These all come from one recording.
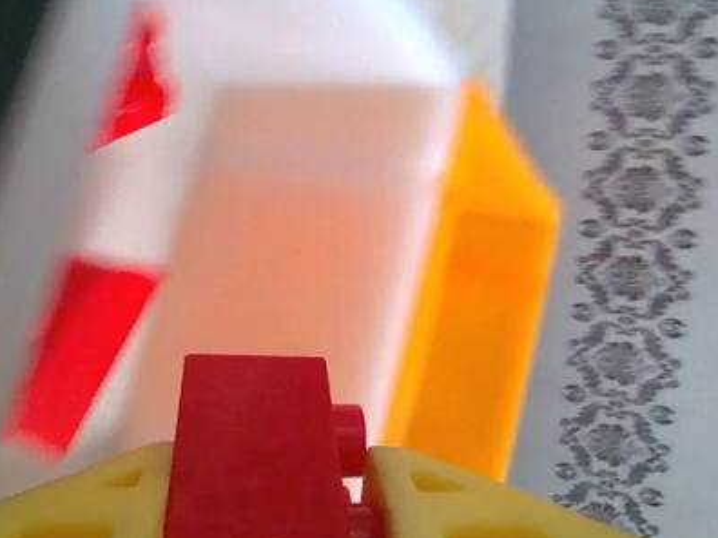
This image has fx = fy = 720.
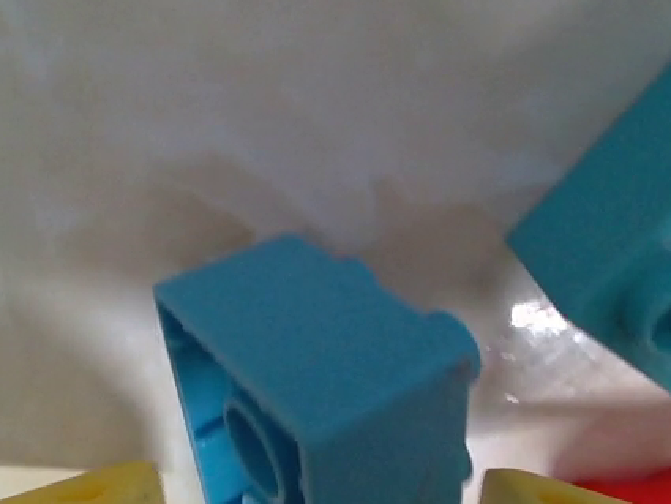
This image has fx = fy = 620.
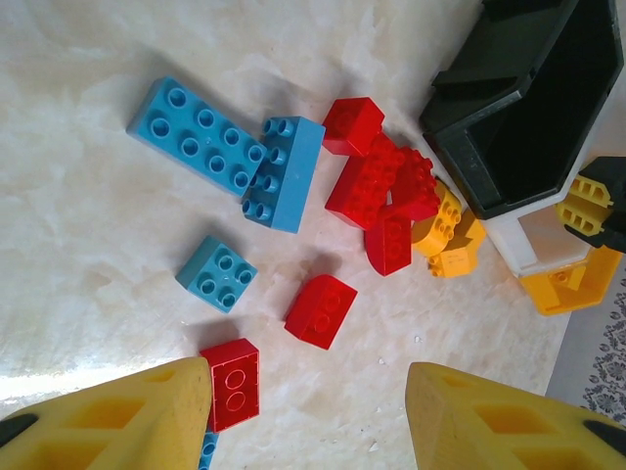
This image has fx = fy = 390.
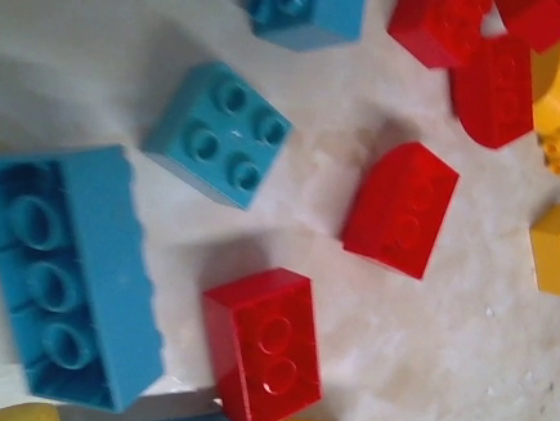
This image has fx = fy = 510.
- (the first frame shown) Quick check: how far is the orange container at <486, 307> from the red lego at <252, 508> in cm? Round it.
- ~24 cm
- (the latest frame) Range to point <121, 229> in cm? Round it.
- ~12 cm
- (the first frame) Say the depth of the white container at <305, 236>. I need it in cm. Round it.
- ~20 cm
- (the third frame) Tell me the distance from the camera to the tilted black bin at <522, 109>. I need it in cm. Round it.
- ~38 cm
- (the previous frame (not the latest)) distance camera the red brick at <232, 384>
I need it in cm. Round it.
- ~24 cm
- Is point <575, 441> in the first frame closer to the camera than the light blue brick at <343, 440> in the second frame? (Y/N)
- N
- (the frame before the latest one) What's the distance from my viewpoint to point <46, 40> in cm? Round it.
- ~16 cm
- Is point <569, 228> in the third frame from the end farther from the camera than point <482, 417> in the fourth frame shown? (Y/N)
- N
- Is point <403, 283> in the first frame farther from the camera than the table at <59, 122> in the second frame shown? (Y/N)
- Y
